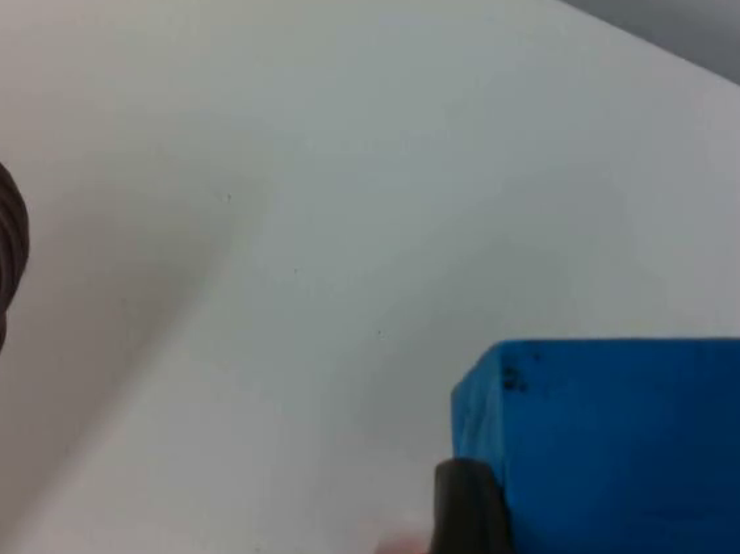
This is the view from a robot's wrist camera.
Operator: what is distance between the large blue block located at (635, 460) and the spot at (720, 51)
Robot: 50.0 cm
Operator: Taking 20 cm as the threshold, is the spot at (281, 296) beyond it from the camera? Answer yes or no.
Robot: Yes
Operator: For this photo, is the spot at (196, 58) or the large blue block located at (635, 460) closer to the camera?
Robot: The large blue block located at (635, 460)
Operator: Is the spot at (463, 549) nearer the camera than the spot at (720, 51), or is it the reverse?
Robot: The spot at (463, 549)
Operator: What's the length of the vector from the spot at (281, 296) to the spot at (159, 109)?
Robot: 14.0 cm
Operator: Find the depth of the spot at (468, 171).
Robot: 46.7 cm
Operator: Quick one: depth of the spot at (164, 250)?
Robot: 43.7 cm
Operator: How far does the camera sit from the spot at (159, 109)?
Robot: 47.4 cm
